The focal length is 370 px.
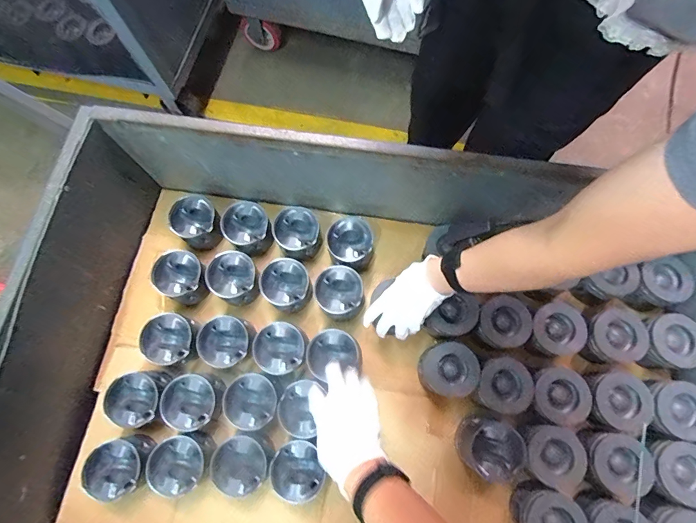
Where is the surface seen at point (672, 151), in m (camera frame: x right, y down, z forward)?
(0.193, -0.065, 0.222)

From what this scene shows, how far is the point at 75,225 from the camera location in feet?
2.007

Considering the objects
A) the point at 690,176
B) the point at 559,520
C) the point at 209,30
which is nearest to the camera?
the point at 690,176

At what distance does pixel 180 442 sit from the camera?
0.599 m

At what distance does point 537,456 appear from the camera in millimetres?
594

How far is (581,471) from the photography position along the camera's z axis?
582 millimetres

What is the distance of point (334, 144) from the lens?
590 mm

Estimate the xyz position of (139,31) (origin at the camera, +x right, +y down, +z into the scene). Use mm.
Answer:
(-563, -618, 1007)

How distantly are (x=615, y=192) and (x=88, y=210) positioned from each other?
734 millimetres

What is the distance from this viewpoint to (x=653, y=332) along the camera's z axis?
24.86 inches

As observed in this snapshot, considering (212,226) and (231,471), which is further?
(212,226)

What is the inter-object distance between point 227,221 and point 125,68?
0.744m

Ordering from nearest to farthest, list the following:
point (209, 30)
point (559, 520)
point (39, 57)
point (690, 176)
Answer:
1. point (690, 176)
2. point (559, 520)
3. point (39, 57)
4. point (209, 30)

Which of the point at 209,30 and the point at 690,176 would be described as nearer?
the point at 690,176

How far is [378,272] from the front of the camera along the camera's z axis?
0.778 metres

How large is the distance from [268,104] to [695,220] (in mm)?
1378

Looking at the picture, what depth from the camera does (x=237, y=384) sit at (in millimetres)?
644

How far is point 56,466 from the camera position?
0.620 m

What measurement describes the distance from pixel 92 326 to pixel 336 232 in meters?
0.479

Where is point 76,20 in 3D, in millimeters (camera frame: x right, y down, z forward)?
(-757, -673, 1043)

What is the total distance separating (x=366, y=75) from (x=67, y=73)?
98.2cm

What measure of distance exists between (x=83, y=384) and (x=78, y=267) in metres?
0.209

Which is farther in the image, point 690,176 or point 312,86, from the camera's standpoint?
point 312,86
